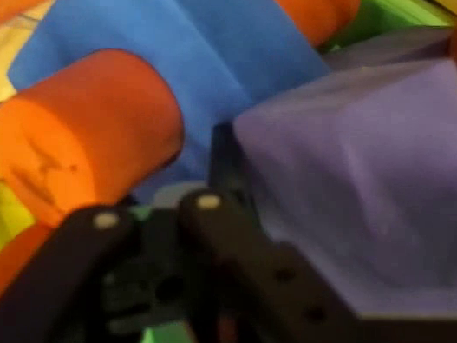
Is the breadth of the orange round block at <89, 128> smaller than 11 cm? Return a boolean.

true

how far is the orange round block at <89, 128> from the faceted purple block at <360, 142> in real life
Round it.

7 cm

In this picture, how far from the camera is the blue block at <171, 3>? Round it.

17 cm

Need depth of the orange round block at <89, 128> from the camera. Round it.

16 cm

